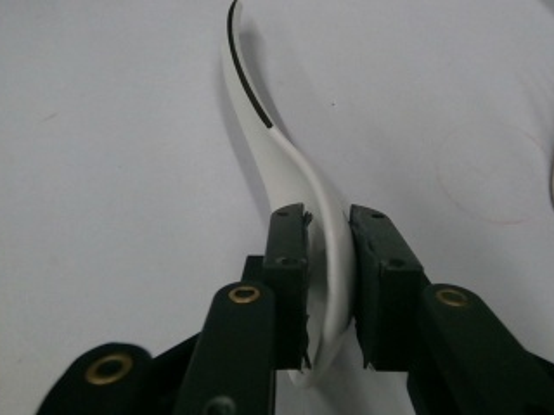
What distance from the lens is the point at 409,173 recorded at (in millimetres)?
126

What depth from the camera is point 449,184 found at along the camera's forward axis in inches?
4.84

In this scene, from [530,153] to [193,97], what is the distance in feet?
0.403

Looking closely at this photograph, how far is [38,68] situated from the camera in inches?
6.20

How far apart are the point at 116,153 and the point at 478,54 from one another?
0.466 ft

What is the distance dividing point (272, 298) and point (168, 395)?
0.072 ft

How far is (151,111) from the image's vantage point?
14.4 centimetres

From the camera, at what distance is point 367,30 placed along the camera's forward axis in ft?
0.499

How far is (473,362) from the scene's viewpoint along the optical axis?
0.051 meters

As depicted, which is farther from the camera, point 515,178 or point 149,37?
point 149,37

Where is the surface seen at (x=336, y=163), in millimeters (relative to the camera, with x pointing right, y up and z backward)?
(21, 15, -129)

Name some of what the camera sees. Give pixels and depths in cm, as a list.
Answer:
- white spoon (286, 173): 10.5 cm

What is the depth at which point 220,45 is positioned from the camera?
0.155m

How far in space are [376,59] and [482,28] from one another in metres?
0.046

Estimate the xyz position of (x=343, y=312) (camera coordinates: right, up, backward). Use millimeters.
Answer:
(15, -24, -84)

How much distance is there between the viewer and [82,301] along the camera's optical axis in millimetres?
118

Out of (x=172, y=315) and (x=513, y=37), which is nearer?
(x=172, y=315)

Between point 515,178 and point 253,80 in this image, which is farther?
point 253,80
